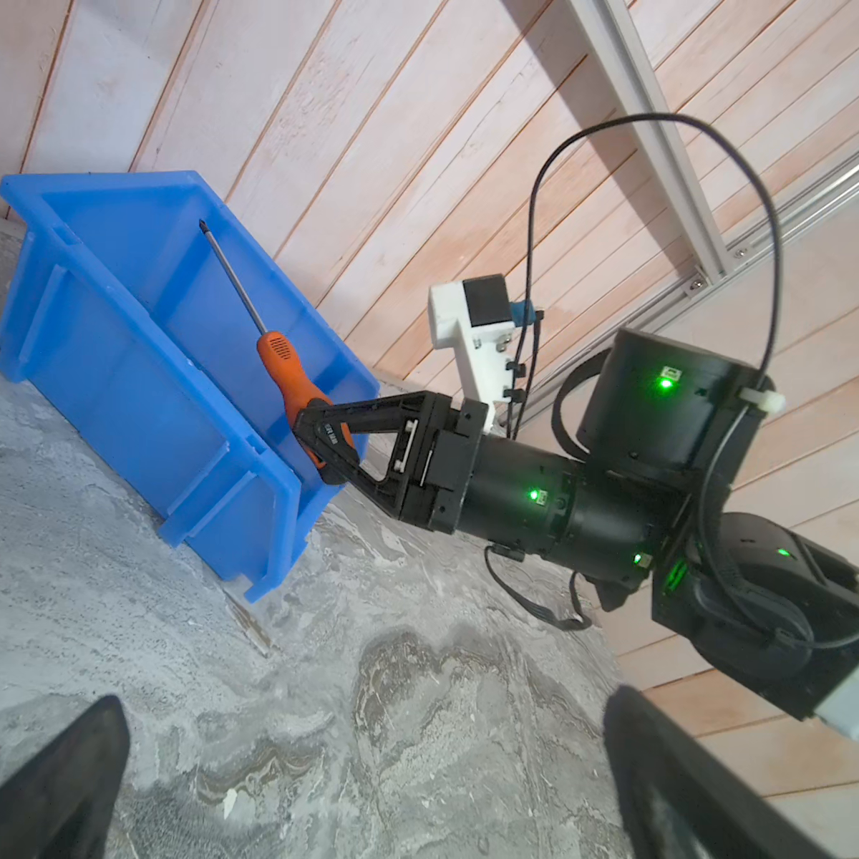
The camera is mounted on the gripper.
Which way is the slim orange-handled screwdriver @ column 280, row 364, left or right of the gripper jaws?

Left

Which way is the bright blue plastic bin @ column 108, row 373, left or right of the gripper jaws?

Left

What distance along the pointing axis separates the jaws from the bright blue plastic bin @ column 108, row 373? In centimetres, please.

19.8 cm

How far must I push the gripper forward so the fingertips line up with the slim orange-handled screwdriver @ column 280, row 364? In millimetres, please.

213 mm

